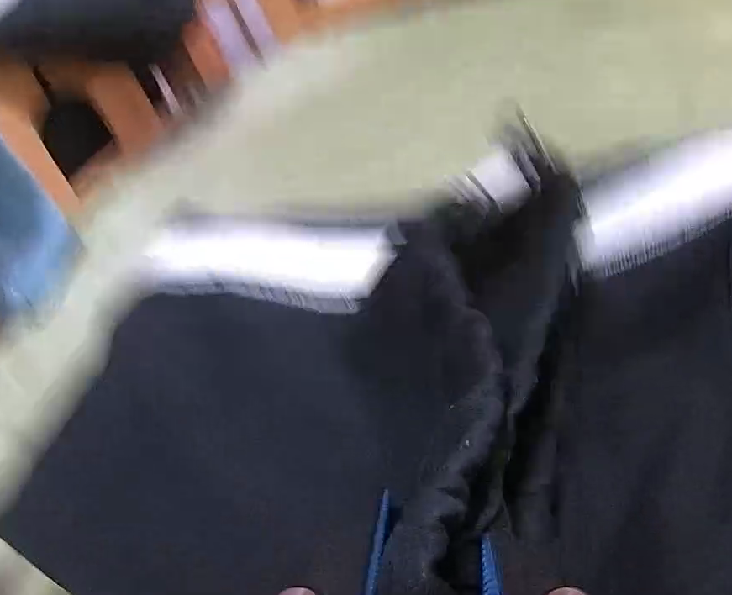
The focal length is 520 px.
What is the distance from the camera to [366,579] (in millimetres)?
81

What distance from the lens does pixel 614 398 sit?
0.15 m

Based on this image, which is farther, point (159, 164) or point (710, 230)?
point (159, 164)

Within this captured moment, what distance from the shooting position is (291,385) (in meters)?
0.21

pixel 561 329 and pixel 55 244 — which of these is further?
pixel 55 244

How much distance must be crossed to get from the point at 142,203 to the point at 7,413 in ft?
1.12

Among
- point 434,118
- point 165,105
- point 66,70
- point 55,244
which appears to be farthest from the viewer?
point 165,105

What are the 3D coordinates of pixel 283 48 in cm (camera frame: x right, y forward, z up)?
(-17.1, 92.7, 48.9)

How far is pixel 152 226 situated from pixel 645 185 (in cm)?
51.0

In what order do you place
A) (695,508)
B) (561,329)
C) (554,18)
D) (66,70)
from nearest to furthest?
(695,508) < (561,329) < (554,18) < (66,70)

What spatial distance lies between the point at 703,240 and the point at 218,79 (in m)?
1.05

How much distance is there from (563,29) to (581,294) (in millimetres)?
462

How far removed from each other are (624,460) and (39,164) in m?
0.86

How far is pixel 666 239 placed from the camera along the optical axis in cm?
17.9

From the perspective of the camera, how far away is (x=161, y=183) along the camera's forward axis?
680 millimetres

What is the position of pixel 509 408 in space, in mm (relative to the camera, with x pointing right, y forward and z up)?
(42, 147, -33)

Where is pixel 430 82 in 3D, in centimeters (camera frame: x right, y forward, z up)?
(6.1, 51.1, 22.7)

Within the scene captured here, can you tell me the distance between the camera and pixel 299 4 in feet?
2.80

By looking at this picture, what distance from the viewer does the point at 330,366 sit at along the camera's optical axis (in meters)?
0.21

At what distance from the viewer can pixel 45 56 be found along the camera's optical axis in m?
0.63

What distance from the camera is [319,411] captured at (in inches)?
7.78

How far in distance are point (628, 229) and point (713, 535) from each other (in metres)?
0.12

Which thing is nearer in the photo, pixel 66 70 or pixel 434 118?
pixel 434 118
